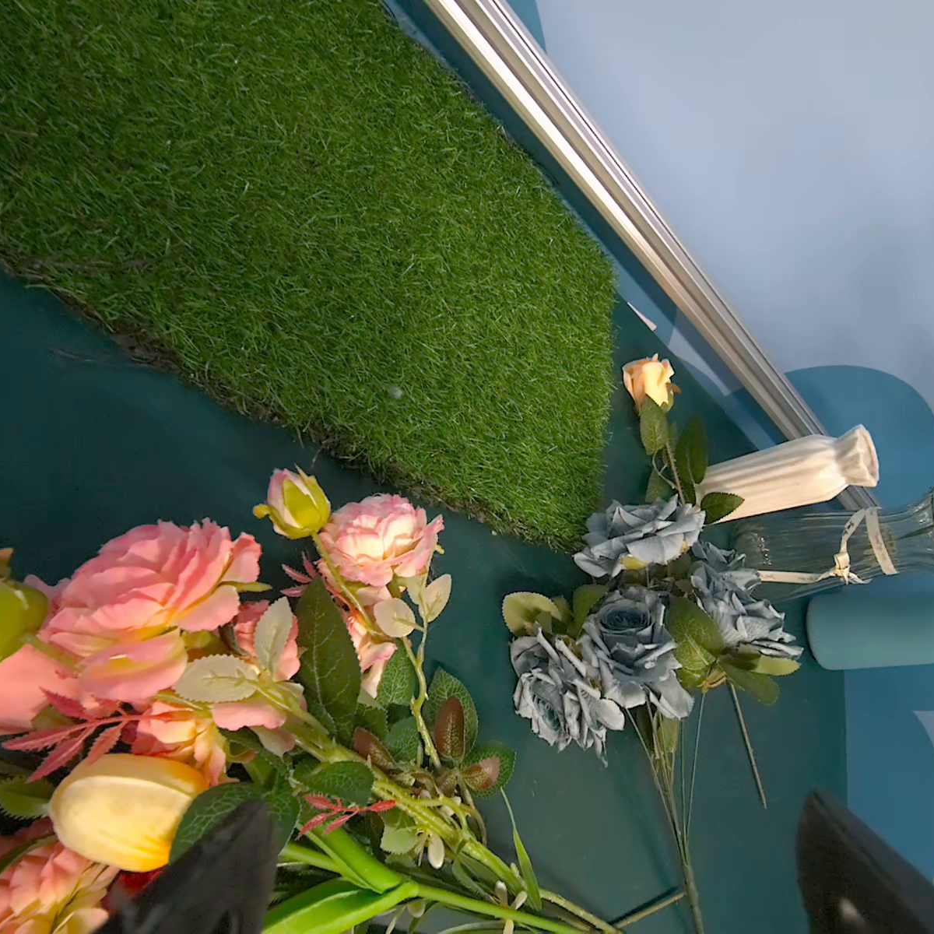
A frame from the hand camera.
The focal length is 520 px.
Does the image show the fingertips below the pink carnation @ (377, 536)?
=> Yes.
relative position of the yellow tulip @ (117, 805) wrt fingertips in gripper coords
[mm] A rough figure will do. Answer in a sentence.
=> I can touch the yellow tulip @ (117, 805) with my fingertips by moving 139mm to the left, 74mm down and 50mm forward.
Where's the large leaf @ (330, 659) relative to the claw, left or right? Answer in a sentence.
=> To reach the large leaf @ (330, 659), the hand has to go left.
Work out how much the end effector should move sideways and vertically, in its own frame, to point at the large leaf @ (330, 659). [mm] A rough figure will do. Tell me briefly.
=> It's 91mm to the left and 74mm down.
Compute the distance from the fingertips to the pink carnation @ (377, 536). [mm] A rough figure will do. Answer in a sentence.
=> The gap between the jaw tips and the pink carnation @ (377, 536) is about 181mm.
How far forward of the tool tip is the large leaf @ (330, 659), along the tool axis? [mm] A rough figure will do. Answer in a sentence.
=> Along the tool axis, the large leaf @ (330, 659) sits beyond the tool tip by 115mm.
